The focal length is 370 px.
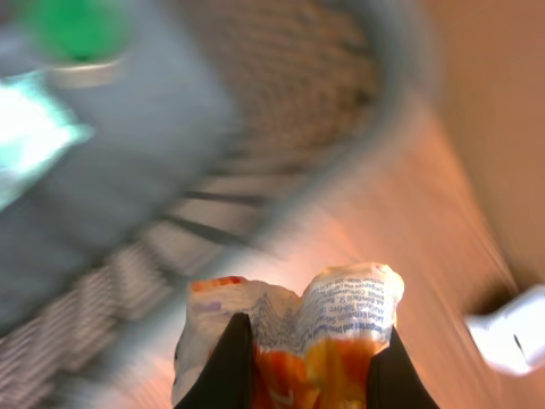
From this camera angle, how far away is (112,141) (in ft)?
1.299

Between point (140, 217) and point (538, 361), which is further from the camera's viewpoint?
point (538, 361)

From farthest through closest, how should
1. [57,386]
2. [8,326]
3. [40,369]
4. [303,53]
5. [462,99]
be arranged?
[462,99], [303,53], [8,326], [40,369], [57,386]

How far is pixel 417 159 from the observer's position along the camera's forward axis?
0.579 m

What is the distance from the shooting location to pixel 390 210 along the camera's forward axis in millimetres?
557

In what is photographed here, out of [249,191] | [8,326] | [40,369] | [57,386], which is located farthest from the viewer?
[8,326]

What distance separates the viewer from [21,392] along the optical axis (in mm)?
204

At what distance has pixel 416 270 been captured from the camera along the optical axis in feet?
1.876

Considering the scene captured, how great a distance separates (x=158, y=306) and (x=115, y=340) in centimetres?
2.6

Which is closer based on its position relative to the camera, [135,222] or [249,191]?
[249,191]

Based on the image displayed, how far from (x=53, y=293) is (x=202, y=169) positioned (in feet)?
0.636

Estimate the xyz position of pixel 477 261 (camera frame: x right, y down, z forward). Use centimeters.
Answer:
(35.7, 10.0, 62.2)

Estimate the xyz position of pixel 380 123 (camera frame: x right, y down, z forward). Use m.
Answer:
(0.066, -0.049, 0.220)

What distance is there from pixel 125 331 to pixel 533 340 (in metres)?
0.635

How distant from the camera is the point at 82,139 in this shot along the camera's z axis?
38.6cm

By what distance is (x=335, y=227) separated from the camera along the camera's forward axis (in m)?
0.522

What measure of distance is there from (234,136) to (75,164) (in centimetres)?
16.9

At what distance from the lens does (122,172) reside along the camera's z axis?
0.398m

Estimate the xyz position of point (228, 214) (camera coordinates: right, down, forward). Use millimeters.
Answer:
(-29, 7, 254)

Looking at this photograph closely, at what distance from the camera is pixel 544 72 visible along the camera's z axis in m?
0.450

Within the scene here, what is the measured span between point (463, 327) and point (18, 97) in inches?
27.10

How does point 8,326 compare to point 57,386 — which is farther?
point 8,326

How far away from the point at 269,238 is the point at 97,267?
26.0 cm
